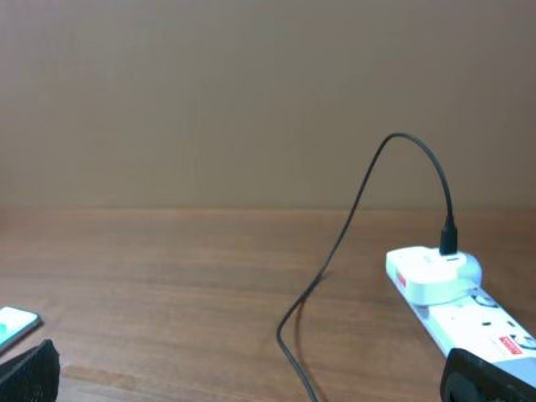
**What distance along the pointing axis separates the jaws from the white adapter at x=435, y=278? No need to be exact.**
It's 22 cm.

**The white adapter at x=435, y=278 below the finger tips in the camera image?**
No.

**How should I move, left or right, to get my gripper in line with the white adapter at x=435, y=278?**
That's right.

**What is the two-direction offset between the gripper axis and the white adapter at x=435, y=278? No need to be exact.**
The gripper should go 16 cm right and 12 cm down.

